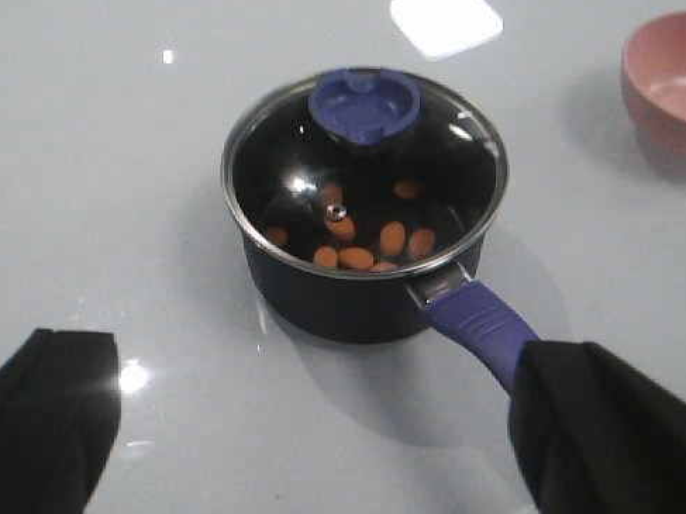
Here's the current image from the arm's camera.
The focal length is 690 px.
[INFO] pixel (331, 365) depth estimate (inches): 17.0
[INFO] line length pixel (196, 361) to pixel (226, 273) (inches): 2.6
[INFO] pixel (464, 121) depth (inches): 16.7
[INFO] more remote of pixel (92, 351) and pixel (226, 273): pixel (226, 273)
